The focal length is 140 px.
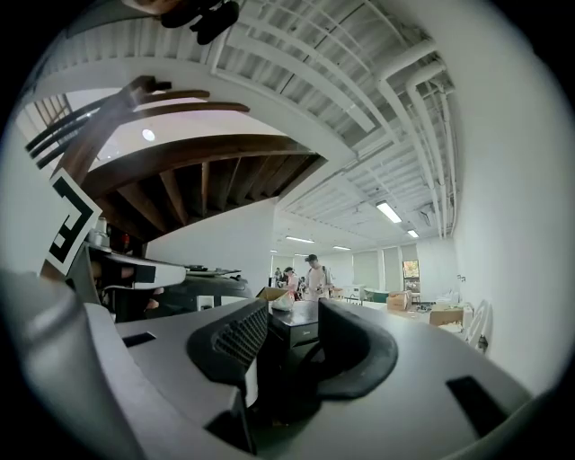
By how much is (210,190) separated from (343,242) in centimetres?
536.1

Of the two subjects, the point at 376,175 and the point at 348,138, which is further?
the point at 376,175

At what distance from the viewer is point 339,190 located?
247.0 centimetres

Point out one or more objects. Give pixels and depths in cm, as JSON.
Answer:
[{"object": "washing machine", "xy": [296, 328], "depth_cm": 70.6}]

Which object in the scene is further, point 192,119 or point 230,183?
point 230,183

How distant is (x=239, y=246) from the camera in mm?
2140

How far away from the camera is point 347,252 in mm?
5877

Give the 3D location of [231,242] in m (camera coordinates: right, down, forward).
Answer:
(-0.940, 0.196, 2.072)

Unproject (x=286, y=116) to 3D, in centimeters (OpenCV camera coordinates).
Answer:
(-3.5, -103.1, 102.1)

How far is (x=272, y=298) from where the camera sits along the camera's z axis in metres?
1.65

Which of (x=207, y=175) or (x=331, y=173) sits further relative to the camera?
(x=331, y=173)

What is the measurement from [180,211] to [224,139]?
3.236 ft

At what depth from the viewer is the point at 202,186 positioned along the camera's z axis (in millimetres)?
1080

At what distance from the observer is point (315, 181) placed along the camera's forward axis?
6.329 feet

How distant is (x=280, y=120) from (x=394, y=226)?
4.63 metres

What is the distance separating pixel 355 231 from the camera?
15.209ft

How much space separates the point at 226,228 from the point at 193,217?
0.53m

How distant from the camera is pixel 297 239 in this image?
17.070ft
